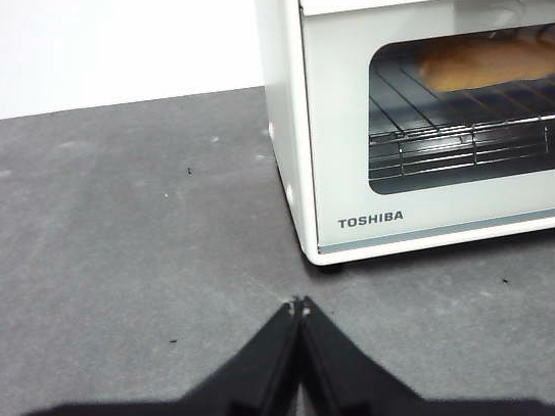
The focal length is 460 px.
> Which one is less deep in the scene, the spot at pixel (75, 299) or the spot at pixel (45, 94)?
the spot at pixel (75, 299)
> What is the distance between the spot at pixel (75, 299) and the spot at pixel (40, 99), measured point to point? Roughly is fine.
47 cm
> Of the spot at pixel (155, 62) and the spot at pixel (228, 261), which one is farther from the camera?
the spot at pixel (155, 62)
